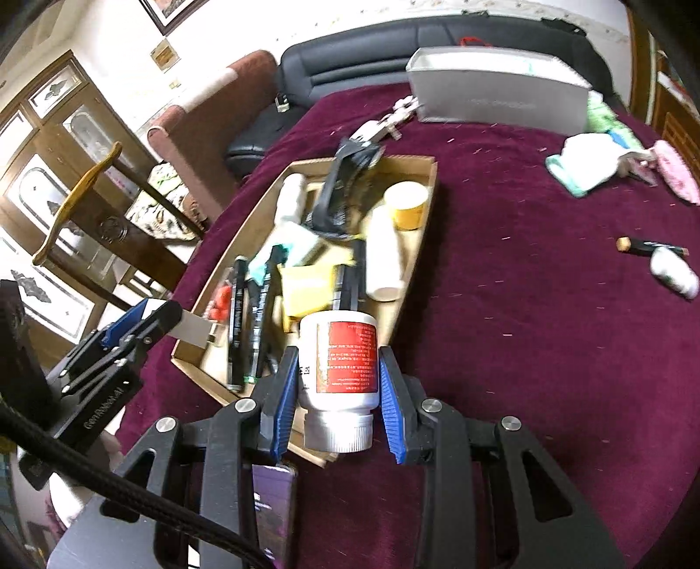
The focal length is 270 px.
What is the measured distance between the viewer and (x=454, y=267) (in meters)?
0.226

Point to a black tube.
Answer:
(645, 247)

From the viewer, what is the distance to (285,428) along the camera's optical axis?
0.258 ft

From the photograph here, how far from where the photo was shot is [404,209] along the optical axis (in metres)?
0.236

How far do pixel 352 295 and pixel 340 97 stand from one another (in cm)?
53.4

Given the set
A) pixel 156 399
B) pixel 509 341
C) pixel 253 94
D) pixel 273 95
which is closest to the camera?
pixel 509 341

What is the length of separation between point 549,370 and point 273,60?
1.943 m

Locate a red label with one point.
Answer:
(338,372)

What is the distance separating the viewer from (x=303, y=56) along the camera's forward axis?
105.7 centimetres

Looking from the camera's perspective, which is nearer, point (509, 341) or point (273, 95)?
point (509, 341)

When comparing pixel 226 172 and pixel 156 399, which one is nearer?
pixel 156 399

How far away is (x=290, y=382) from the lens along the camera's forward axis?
9.3 centimetres

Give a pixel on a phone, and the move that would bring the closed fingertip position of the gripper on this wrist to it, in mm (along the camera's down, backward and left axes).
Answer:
[274, 512], offset (143, -26, 51)

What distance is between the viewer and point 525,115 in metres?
0.261

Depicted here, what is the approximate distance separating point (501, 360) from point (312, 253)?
20.1 cm

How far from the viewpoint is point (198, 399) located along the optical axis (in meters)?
0.245

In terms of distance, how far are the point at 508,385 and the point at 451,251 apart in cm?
13.1

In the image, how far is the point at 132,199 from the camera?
217.7cm

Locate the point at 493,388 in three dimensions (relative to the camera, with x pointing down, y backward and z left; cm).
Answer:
(7.5, -16.6, -11.7)

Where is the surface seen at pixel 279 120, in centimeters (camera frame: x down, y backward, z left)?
(-86.6, -118.4, 29.3)
